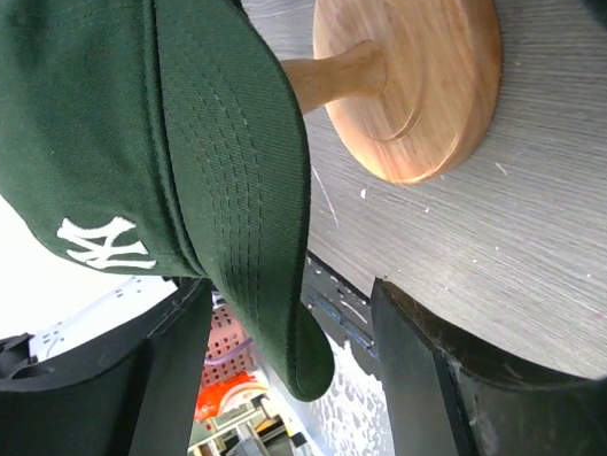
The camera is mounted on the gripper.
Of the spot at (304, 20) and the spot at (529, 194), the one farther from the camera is the spot at (304, 20).
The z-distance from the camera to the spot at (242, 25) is 13 cm.
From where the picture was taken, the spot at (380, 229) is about 39 cm away.
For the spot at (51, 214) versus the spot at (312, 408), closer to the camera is the spot at (51, 214).
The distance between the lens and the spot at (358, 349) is 51 cm.
